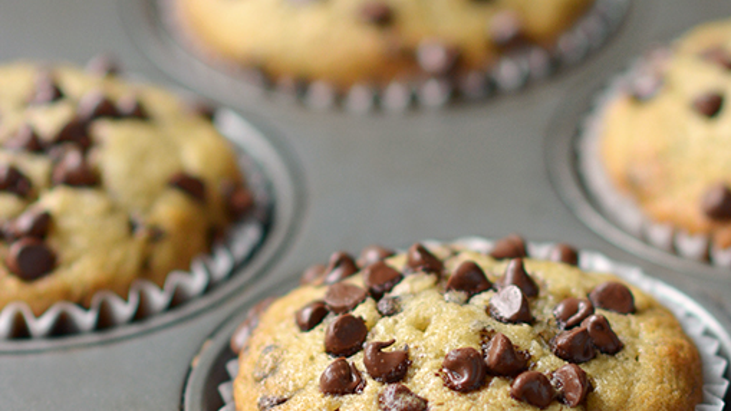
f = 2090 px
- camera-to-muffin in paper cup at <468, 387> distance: 28.2 cm
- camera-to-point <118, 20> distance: 38.0 cm
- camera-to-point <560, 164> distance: 34.2 cm
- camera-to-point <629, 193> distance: 33.4 cm
